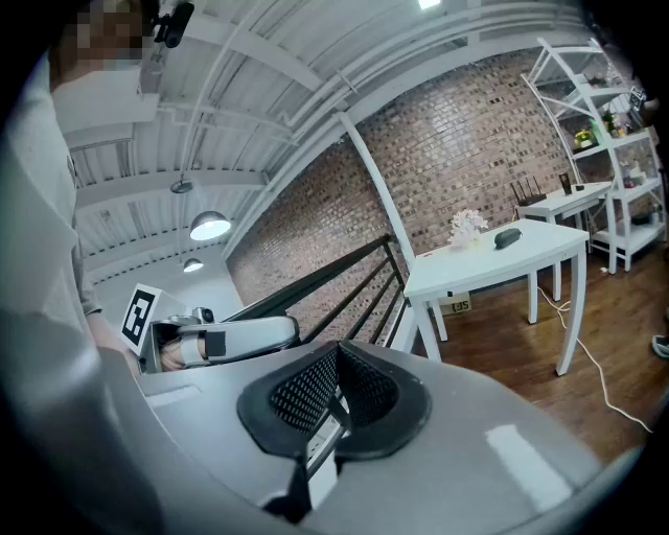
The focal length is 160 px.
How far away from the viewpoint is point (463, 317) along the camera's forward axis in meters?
1.192

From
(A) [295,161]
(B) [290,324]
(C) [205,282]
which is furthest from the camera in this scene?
(C) [205,282]

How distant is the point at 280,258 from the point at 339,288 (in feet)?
4.332

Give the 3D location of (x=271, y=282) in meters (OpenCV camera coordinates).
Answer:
(-1.448, 0.427, 3.345)

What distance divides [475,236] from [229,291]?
582.6 cm

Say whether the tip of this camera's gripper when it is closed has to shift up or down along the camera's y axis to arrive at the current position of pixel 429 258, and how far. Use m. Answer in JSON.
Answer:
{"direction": "up", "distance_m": 0.082}

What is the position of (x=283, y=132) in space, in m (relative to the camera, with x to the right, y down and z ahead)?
(-0.693, -1.737, 1.668)

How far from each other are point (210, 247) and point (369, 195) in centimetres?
510.2

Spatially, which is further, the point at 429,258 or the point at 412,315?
the point at 412,315

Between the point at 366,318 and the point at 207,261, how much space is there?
5.290 metres

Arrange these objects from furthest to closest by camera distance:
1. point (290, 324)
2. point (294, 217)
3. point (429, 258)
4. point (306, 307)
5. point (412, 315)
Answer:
1. point (306, 307)
2. point (294, 217)
3. point (412, 315)
4. point (429, 258)
5. point (290, 324)

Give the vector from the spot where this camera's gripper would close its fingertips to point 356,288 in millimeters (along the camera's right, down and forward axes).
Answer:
(141, 112, 899)

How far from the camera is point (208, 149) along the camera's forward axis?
1423mm

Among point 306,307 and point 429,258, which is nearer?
point 429,258

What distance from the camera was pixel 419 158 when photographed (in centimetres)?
131.5

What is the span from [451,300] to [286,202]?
258.5 cm

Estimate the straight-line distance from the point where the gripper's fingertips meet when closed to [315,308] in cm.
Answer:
283.0

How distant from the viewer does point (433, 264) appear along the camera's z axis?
0.743 meters

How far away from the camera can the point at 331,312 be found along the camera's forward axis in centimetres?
82.8

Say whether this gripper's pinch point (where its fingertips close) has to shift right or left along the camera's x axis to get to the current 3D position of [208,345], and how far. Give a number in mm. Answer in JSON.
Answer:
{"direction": "left", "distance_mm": 87}

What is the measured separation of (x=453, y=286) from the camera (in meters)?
0.513

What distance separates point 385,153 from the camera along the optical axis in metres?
1.471

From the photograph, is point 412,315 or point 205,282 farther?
point 205,282

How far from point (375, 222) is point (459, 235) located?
1.157m

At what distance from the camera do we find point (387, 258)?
1.564 metres

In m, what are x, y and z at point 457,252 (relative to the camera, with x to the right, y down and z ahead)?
(0.659, -0.061, 0.734)

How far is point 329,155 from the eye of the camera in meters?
1.800
